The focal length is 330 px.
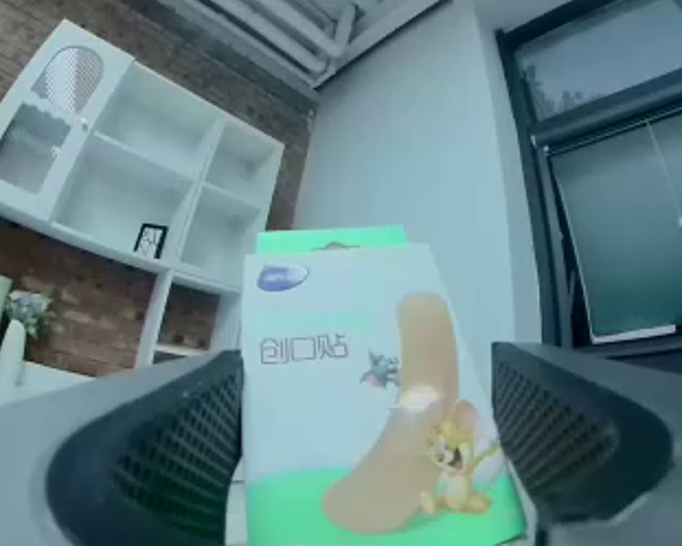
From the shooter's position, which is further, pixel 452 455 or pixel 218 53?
pixel 218 53

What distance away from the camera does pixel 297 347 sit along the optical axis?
0.10m

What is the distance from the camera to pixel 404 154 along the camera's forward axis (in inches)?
51.01

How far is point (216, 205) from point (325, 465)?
4.498 feet

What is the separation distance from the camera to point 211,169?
1.40 metres

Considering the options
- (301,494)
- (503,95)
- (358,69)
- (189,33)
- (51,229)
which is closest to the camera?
(301,494)

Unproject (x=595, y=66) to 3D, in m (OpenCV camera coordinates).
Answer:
(1.130, -0.850, 1.031)

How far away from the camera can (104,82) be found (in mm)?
866

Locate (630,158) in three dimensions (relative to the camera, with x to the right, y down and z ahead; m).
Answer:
(1.044, -0.357, 0.899)

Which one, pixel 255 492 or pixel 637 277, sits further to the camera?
pixel 637 277

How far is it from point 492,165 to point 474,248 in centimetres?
26.8

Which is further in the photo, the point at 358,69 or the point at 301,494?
the point at 358,69

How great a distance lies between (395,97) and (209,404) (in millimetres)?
1633

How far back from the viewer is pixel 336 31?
1518 mm

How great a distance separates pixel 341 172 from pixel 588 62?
129.9cm

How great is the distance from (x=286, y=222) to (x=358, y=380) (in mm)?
1714

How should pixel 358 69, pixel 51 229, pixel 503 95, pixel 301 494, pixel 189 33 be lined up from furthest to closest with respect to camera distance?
pixel 358 69, pixel 189 33, pixel 503 95, pixel 51 229, pixel 301 494

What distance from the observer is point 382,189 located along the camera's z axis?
1.34 m

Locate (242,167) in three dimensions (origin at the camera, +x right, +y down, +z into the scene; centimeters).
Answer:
(-48.4, -49.6, 151.1)

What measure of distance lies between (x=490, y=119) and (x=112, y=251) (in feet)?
4.31

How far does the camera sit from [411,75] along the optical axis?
138.4cm

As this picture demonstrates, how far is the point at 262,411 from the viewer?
88mm

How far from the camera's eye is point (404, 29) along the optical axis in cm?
152.1
